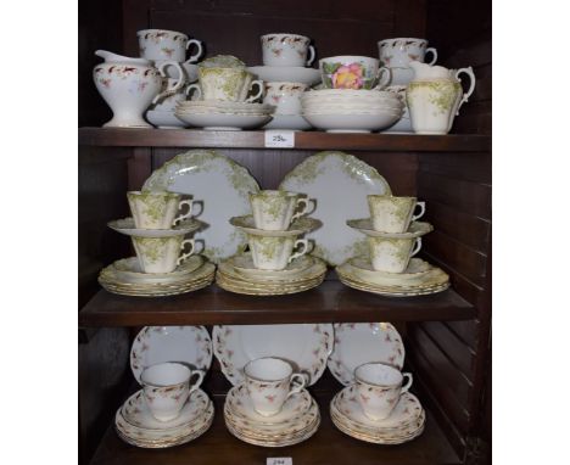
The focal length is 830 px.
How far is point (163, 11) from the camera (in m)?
1.376
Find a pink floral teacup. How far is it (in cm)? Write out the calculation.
Pixel: (353, 73)
Edge pixels: (319, 68), (390, 76)
Span in the image = √((390 − 319)² + (76 − 68)²) = 71 px
True span ≈ 10.3 cm
Depth = focal length × true span / span in the image = 830 × 10.3 / 71 = 120.4 cm
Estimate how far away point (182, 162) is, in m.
1.405
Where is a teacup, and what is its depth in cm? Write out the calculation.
Pixel: (225, 85)
Edge pixels: (189, 85), (263, 87)
Span in the image = √((263 − 189)² + (87 − 85)²) = 74 px
True span ≈ 10.8 cm
Depth = focal length × true span / span in the image = 830 × 10.8 / 74 = 121.1 cm
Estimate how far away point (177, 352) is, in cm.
146.1
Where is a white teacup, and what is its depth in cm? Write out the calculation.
Pixel: (162, 252)
Edge pixels: (137, 255), (202, 248)
Span in the image = √((202 − 137)² + (255 − 248)²) = 65 px
True span ≈ 9.8 cm
Depth = focal length × true span / span in the image = 830 × 9.8 / 65 = 125.1 cm
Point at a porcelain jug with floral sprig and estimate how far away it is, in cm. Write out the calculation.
Pixel: (130, 87)
Edge pixels: (95, 84), (177, 90)
Span in the image = √((177 − 95)² + (90 − 84)²) = 82 px
True span ≈ 11.6 cm
Depth = focal length × true span / span in the image = 830 × 11.6 / 82 = 117.4 cm
